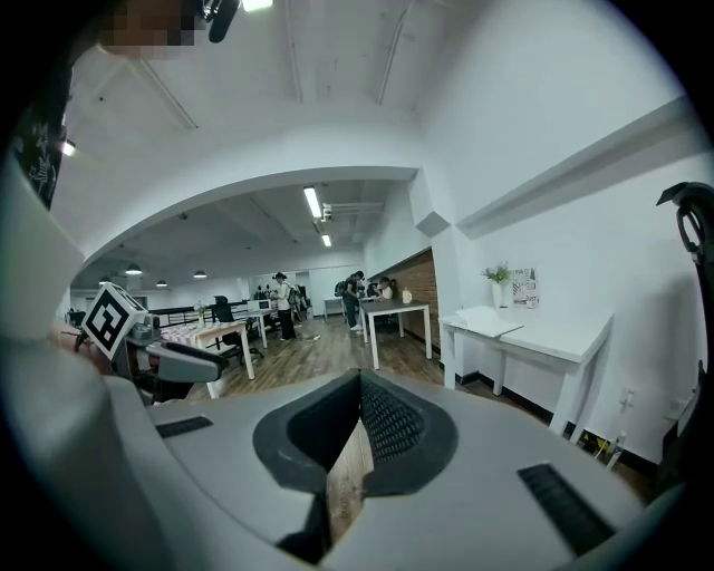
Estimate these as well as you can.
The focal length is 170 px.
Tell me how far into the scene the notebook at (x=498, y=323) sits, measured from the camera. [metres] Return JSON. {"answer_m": 0.64}
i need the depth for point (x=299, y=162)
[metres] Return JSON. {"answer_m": 1.34}
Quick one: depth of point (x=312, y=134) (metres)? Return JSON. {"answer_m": 1.35}
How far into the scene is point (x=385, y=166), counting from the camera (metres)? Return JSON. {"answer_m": 1.43}
